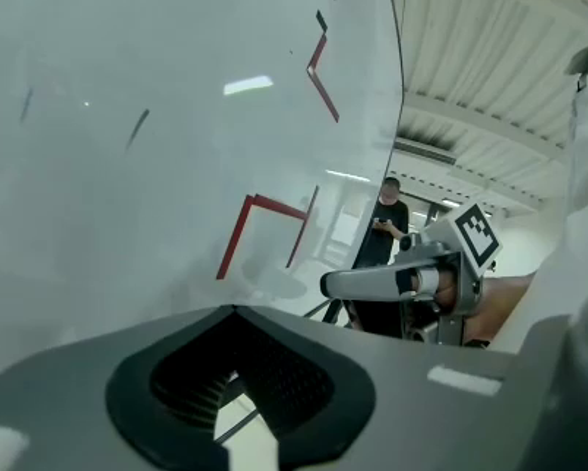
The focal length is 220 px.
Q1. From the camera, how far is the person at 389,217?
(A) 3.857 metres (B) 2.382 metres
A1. (B) 2.382 metres

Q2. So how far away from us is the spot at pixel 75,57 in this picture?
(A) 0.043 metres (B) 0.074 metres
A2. (A) 0.043 metres

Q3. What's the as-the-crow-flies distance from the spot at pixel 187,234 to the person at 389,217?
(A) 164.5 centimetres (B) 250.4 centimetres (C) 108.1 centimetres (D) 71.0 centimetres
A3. (B) 250.4 centimetres

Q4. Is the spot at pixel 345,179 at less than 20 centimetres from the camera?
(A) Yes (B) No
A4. (B) No

